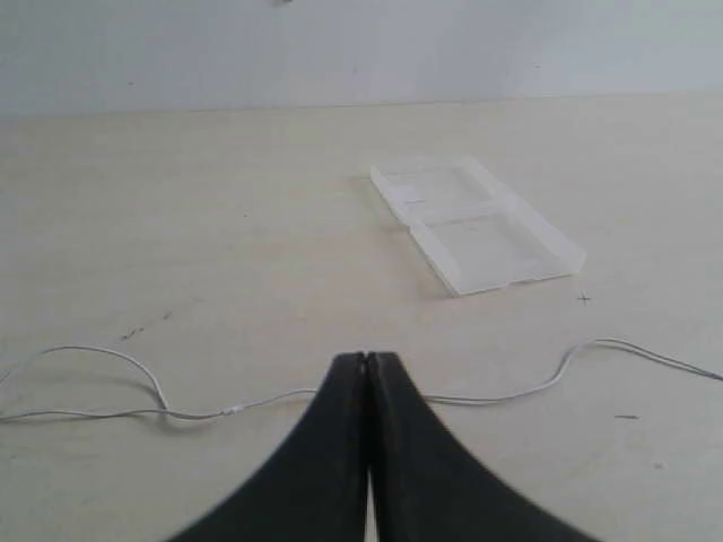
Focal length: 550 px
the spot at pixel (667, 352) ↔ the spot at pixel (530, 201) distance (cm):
20
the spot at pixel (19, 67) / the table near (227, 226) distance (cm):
30
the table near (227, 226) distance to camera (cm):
46
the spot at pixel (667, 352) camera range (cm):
38
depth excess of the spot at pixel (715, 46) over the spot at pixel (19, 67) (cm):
24
